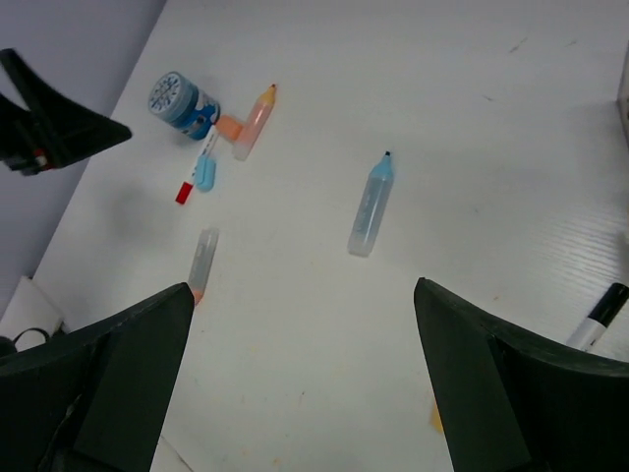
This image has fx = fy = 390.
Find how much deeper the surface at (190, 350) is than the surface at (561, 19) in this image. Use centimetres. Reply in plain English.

The difference in camera distance, the surface at (190, 350) minus the surface at (561, 19), is 11.9cm.

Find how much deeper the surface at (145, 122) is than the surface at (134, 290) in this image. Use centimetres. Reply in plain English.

The difference in camera distance, the surface at (145, 122) minus the surface at (134, 290), is 10.2cm.

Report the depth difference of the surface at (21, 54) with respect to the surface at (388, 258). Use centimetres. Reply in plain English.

The distance from the camera to the surface at (21, 54) exceeds that to the surface at (388, 258) by 24.4cm.

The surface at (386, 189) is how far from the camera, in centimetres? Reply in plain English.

The distance from the camera to the surface at (386, 189) is 36.2cm.

